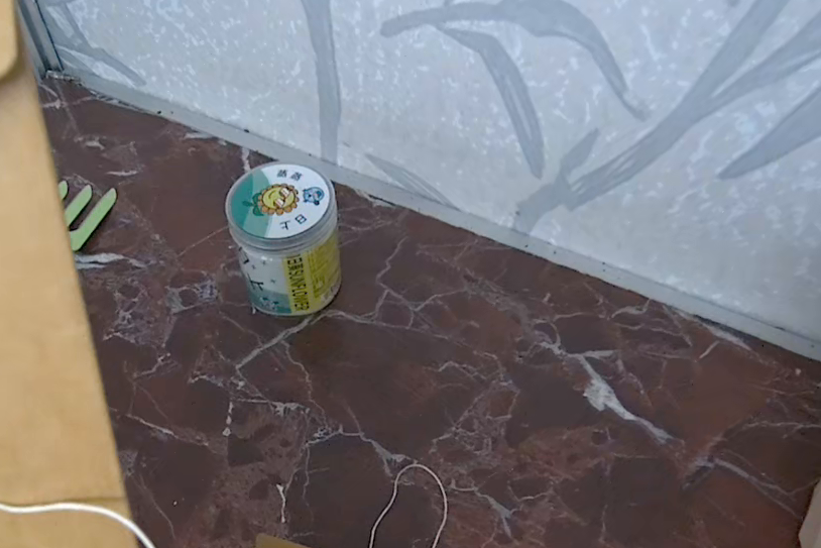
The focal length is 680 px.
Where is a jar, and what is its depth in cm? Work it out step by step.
Pixel: (280, 209)
Opposite edges: (235, 244), (336, 234)
Size in the image = √((336 - 235)² + (244 - 234)²) = 101 px
Physical size ≈ 7.5 cm
Depth = focal length · physical size / size in the image = 680 · 7.5 / 101 = 50.5 cm
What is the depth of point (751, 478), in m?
0.462
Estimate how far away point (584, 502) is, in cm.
46.1
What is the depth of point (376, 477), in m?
0.483
